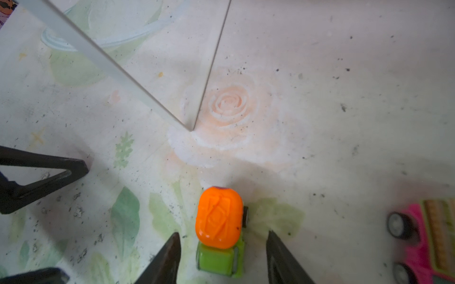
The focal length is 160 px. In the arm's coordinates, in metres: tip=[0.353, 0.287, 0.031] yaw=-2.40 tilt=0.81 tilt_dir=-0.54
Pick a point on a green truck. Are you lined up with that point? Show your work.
Green truck: pixel (216, 219)
Going straight down, the gripper lands at: (221, 241)
Offset right in the picture ≈ 0.002 m
Offset up in the picture ≈ 0.014 m
Picture right, in the arm's axes = (cos(yaw), sin(yaw)) = (cos(-2.40), sin(-2.40)) = (-0.737, -0.675)
Picture up, in the arm's axes = (-sin(yaw), cos(yaw)) = (0.675, -0.737)
Move = offset right × picture right + offset up × picture up = 0.002 × (-0.737, -0.675) + 0.014 × (0.675, -0.737) = (0.008, -0.012) m
Goal = tip + move = (0.353, 0.287) + (0.008, -0.012) = (0.361, 0.275) m
Length of the move = √(0.008² + (-0.012)²) = 0.014 m
Lined up (within 0.02 m)? 0.014 < 0.02, so yes
